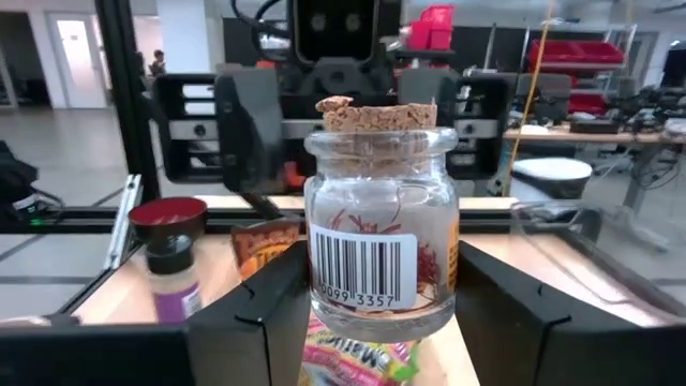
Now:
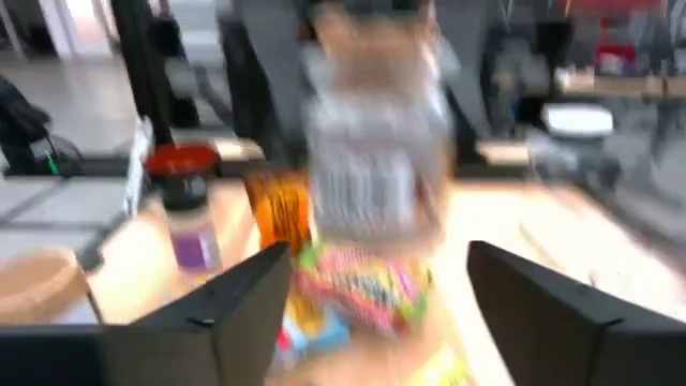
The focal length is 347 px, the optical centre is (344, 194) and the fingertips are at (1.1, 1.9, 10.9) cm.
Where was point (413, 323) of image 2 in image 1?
[402, 381]
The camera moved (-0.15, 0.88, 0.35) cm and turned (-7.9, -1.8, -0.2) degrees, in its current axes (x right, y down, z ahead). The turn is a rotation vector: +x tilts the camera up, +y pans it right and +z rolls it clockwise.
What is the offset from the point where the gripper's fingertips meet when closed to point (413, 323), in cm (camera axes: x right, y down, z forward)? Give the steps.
Match in image 1: (402, 381)
Lens distortion: small
Corrected for the turn = (402, 381) rotated by (7.9, 1.8, 0.2) degrees = (409, 324)
Parallax in x = 409 - 413 = -4 px, too small to triangulate
Depth ~ 31.3 cm
Right of the camera = (x - centre x) * depth / focal length = (413 - 344) * 31.3 / 347 = 6.2 cm
Down from the camera = (y - centre y) * depth / focal length = (323 - 194) * 31.3 / 347 = 11.6 cm
Offset = (right, down, depth) - fingertips = (6.2, 11.6, 31.3) - (1.1, 1.9, 10.9) = (5.1, 9.7, 20.4) cm
Between the fingers? no
